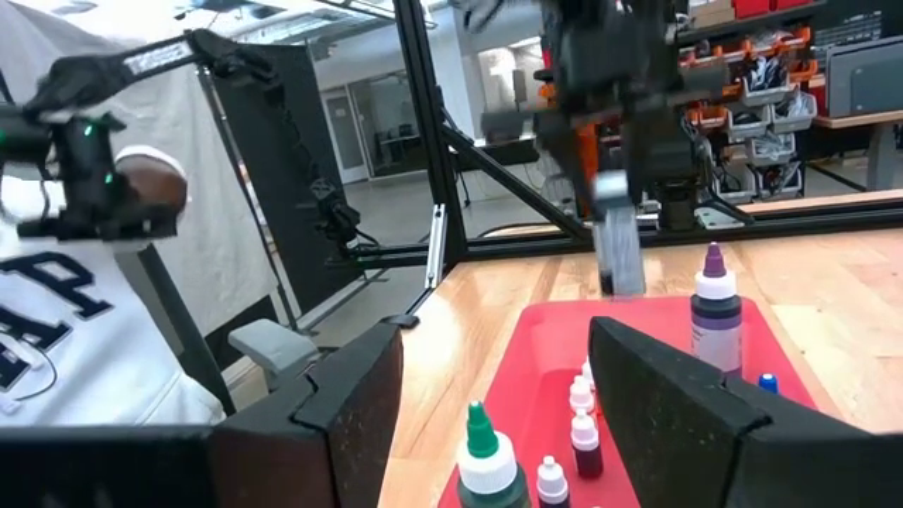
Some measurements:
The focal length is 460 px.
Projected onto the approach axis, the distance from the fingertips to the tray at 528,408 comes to 22 cm.
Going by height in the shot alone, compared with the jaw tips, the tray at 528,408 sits lower.
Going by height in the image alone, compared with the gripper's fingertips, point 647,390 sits lower.
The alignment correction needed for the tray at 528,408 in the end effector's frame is 5 cm right and 20 cm down.
